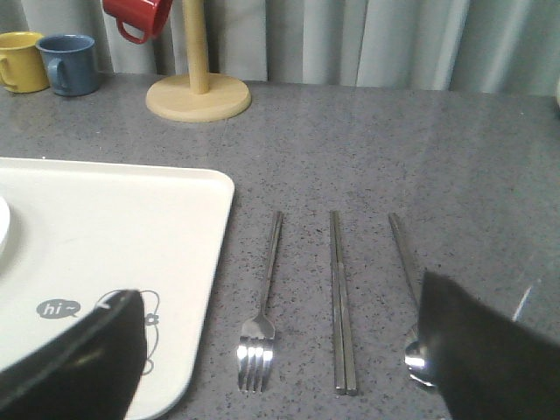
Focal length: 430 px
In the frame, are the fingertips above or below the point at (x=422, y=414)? above
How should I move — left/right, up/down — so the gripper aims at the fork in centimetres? 1.9 left, 13.5 down
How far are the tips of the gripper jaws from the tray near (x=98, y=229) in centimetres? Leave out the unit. 32.7
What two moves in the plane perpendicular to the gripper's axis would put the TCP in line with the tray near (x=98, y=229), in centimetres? 16.9 left, 9.4 down
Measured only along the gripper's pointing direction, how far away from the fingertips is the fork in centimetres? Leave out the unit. 14.8
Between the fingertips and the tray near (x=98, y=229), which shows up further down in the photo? the fingertips
